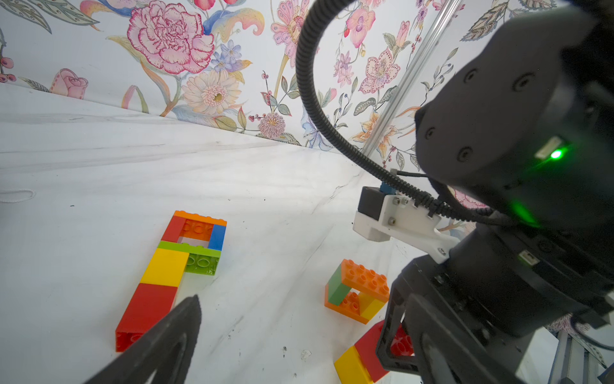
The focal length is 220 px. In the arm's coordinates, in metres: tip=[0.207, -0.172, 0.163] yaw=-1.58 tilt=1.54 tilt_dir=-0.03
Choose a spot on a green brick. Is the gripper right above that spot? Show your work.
Green brick: pixel (337, 288)
Spot straight below the gripper: below the picture
Offset right in the picture ~ 0.096 m
Offset up in the picture ~ 0.117 m
Picture right, in the arm's axes = (cos(yaw), sin(yaw)) = (cos(-1.58), sin(-1.58)) = (-0.009, -1.000)
Picture up, in the arm's axes = (-sin(yaw), cos(yaw)) = (1.000, -0.009)
Move = offset right * picture right + offset up * picture up = 0.096 * (-0.009, -1.000) + 0.117 * (1.000, -0.009) = (0.116, -0.097) m
Target = tip + move = (0.207, -0.172) + (0.116, -0.097) = (0.323, -0.269) m
Distance to move = sqrt(0.116**2 + (-0.097)**2) = 0.151 m
Lined up (within 0.02 m)? 0.151 >= 0.02, so no
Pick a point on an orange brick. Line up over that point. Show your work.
Orange brick: pixel (359, 277)
Spot straight below the gripper: below the picture
Offset right in the picture ~ 0.115 m
Offset up in the picture ~ 0.121 m
Picture right, in the arm's axes = (cos(yaw), sin(yaw)) = (cos(-1.58), sin(-1.58)) = (-0.009, -1.000)
Picture up, in the arm's axes = (-sin(yaw), cos(yaw)) = (1.000, -0.009)
Move = offset right * picture right + offset up * picture up = 0.115 * (-0.009, -1.000) + 0.121 * (1.000, -0.009) = (0.120, -0.116) m
Target = tip + move = (0.207, -0.172) + (0.120, -0.116) = (0.327, -0.288) m
Distance to move = sqrt(0.120**2 + (-0.116)**2) = 0.167 m
Lined up before the move (within 0.02 m)? 0.167 >= 0.02, so no
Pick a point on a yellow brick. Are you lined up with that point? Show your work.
Yellow brick: pixel (167, 264)
Spot straight below the gripper: below the picture
Offset right in the picture ~ -0.092 m
Offset up in the picture ~ 0.091 m
Picture right, in the arm's axes = (cos(yaw), sin(yaw)) = (cos(-1.58), sin(-1.58)) = (-0.009, -1.000)
Picture up, in the arm's axes = (-sin(yaw), cos(yaw)) = (1.000, -0.009)
Move = offset right * picture right + offset up * picture up = -0.092 * (-0.009, -1.000) + 0.091 * (1.000, -0.009) = (0.092, 0.091) m
Target = tip + move = (0.207, -0.172) + (0.092, 0.091) = (0.299, -0.081) m
Distance to move = sqrt(0.092**2 + 0.091**2) = 0.129 m
Lined up (within 0.02 m)? 0.129 >= 0.02, so no
